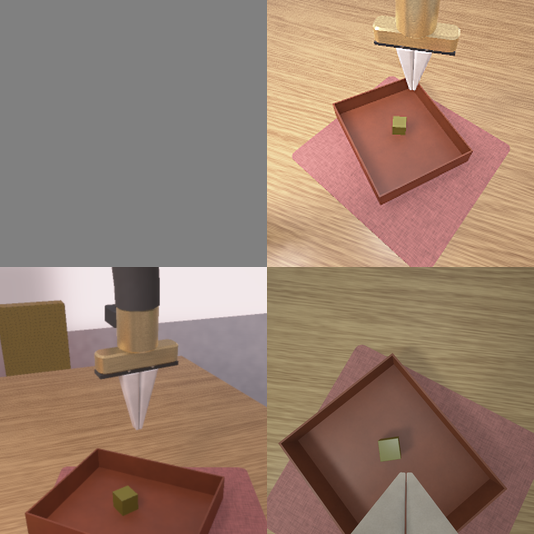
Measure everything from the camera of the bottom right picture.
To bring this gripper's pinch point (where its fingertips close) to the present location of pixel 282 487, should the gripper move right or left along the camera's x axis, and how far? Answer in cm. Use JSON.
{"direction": "left", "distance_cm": 18.7}

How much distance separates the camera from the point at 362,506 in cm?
26.4

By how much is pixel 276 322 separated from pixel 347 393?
195mm

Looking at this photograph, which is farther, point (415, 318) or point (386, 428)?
point (415, 318)

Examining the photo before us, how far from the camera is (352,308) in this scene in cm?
30.7

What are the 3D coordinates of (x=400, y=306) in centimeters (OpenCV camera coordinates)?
(0.0, -16.3, 30.6)

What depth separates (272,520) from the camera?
0.877ft

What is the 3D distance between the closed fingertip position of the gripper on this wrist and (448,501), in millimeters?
170

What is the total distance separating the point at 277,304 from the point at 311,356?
11.6 cm

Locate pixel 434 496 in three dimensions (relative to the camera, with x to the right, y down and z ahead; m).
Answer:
(0.052, 0.145, 0.264)

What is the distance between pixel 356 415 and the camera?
0.919 feet

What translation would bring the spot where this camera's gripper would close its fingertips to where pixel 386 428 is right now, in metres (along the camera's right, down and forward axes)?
(-0.026, -0.017, 0.142)

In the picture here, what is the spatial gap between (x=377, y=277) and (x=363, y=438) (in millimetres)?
279

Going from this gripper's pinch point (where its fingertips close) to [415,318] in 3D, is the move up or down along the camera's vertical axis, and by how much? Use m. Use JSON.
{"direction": "up", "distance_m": 0.202}

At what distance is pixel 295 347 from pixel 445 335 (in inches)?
10.14

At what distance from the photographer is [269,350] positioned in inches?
11.86

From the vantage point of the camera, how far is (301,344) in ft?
0.99

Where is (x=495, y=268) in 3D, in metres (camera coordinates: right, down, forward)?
(0.168, -0.233, 0.311)

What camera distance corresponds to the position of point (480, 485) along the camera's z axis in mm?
265

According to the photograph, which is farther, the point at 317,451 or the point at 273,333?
the point at 273,333

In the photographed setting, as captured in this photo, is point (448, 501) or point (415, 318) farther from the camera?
point (415, 318)

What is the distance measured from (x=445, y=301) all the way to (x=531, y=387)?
0.20m

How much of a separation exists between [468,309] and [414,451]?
0.841 ft

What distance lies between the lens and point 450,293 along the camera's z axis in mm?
307

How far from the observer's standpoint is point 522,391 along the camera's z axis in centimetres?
28.5
